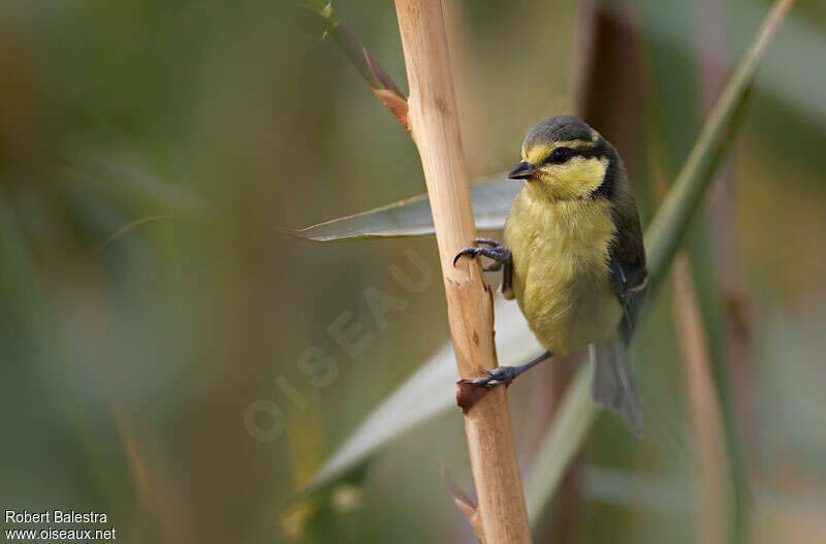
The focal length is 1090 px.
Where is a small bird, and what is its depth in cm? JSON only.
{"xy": [574, 258], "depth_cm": 34.3}
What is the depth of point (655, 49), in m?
0.305
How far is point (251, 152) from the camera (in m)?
0.366
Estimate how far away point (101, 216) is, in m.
0.325
